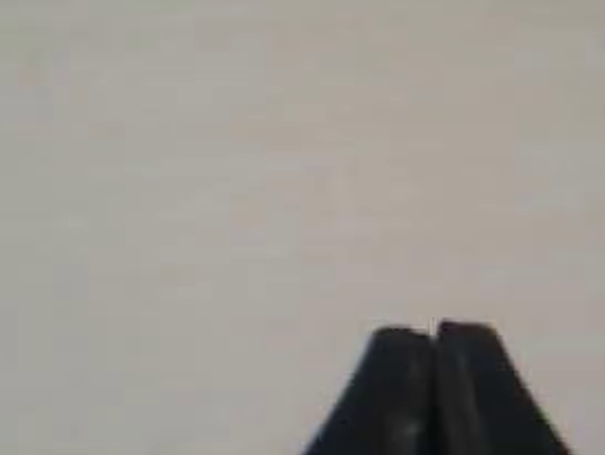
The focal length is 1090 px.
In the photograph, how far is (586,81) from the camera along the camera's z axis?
1.566 ft

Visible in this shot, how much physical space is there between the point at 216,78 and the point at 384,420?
38.2 cm

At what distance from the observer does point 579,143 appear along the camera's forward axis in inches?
17.43

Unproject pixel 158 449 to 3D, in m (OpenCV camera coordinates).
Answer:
(-0.040, 0.063, 0.328)

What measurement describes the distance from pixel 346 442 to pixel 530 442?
1.5 centimetres

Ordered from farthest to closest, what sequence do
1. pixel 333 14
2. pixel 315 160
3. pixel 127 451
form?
pixel 333 14 → pixel 315 160 → pixel 127 451

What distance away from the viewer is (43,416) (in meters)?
0.337

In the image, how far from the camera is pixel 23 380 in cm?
34.7

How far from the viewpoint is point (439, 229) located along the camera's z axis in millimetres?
402

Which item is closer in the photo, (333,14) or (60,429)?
(60,429)

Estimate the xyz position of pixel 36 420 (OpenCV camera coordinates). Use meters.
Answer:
(-0.075, 0.055, 0.336)

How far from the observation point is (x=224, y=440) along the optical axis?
1.087 feet

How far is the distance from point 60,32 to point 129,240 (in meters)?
0.138

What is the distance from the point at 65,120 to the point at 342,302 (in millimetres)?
142

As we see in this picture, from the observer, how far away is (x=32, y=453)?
327mm

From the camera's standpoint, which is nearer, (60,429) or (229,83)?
(60,429)

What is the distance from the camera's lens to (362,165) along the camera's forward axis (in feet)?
1.400

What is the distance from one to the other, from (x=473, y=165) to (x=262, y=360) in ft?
0.416

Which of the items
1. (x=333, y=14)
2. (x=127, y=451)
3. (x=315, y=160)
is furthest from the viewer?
(x=333, y=14)

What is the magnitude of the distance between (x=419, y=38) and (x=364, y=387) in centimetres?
40.9

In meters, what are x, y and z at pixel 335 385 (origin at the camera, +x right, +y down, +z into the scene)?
(0.011, 0.049, 0.346)

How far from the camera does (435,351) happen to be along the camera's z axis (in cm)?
11.1
